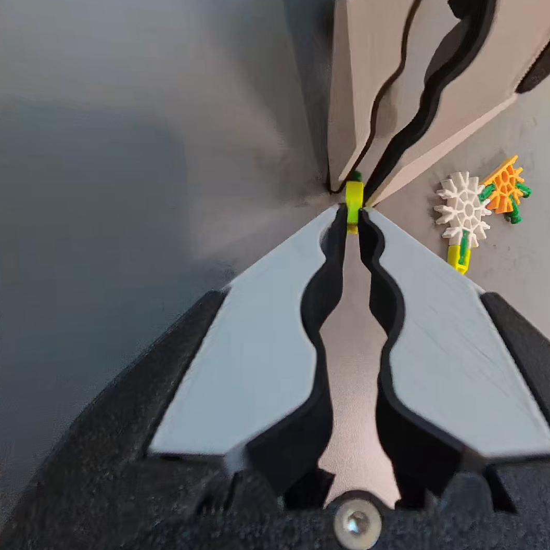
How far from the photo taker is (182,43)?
136 mm

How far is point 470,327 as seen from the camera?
0.266 ft

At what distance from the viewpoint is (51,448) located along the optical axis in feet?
0.40

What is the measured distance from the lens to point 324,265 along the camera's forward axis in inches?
4.10

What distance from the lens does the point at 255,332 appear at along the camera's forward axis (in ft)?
0.29

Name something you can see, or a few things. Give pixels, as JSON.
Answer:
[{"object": "yellow-green clip", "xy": [352, 199]}]

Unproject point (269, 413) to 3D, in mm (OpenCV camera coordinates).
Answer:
(0, 23, 72)

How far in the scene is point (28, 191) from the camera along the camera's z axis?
0.394 ft

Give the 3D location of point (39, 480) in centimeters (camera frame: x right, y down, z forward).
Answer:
(-3.2, 2.9, 7.0)

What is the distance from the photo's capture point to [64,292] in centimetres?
12.4

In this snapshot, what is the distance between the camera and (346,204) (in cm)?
14.6
